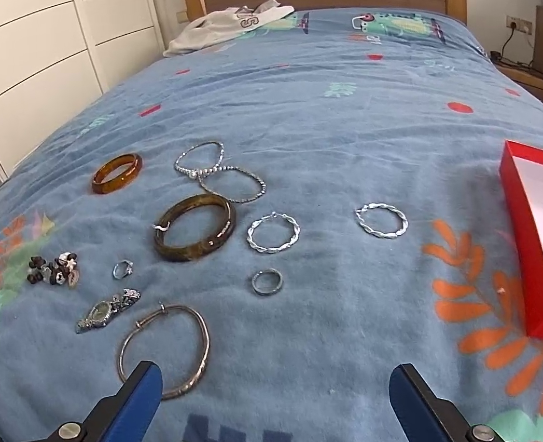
Operator: Compute the depth of pixel <25, 412> in camera coordinates. Measure in cm.
Robot: 15.6 centimeters.
Operator: Say which is more distant from the camera: pixel <481, 254> or the white garment at <229, 26>.
Robot: The white garment at <229, 26>.
Operator: Give the depth of pixel <190, 311> relative to the camera. Measure in cm.
Robot: 20.7 centimeters.
Operator: distance from camera to pixel <485, 185>? Measure in cm.
Robot: 26.3 centimeters.
Operator: how much farther is pixel <136, 81> compared to pixel <384, 350>
Measure in cm.
Robot: 81.5 centimeters.
Operator: does the watch at <108, 310> sit further than 60 centimeters away from the lens
Return a boolean.
Robot: False
Operator: How far does pixel <297, 104> lie from the point of view of this shot? Measure in cm.
Robot: 46.1 centimeters.
